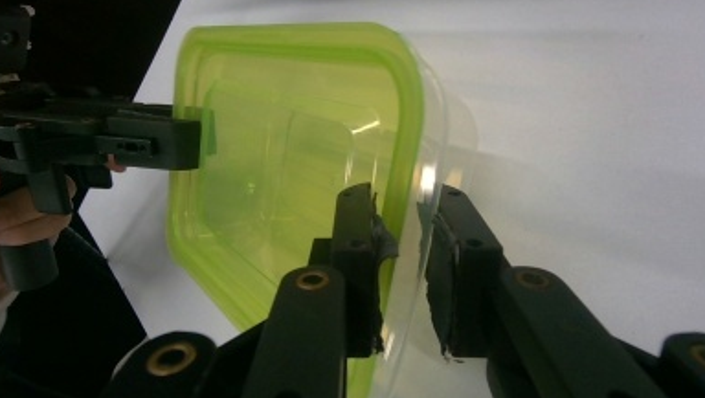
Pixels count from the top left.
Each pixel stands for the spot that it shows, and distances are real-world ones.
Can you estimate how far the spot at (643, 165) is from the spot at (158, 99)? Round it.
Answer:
~0.42 meters.
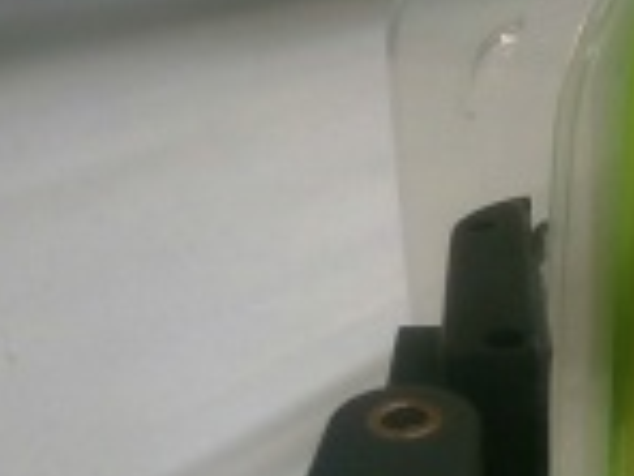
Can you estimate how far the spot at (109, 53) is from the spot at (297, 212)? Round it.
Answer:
~0.06 meters.
